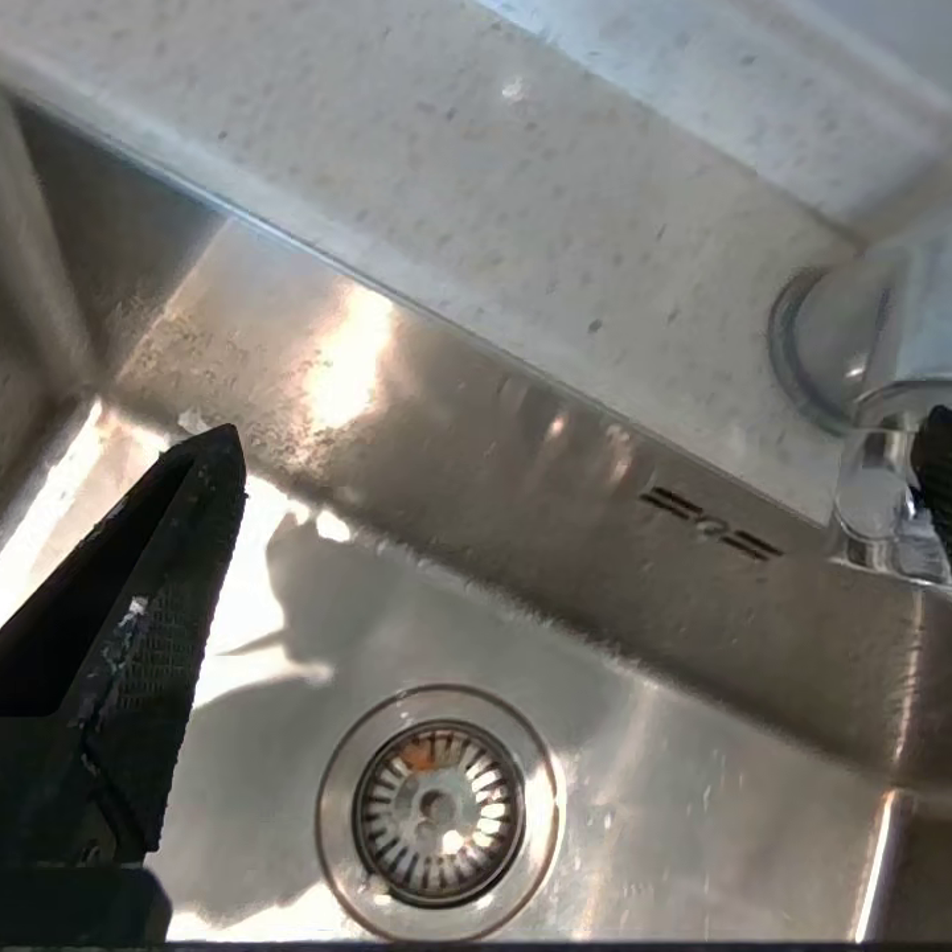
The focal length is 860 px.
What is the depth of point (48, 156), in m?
0.23
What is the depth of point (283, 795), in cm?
40.5
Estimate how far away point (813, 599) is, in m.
0.32
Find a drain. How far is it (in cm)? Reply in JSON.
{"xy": [440, 811], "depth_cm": 42.5}
